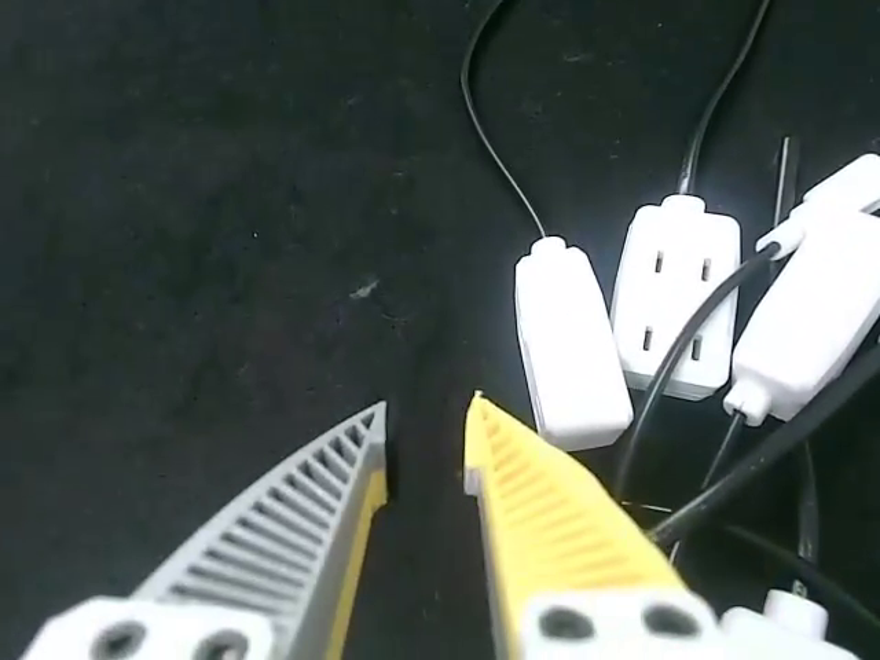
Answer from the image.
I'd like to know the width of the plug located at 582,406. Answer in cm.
2.2 cm
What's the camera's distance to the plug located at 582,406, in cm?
14.2 cm
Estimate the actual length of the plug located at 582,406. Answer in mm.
53 mm
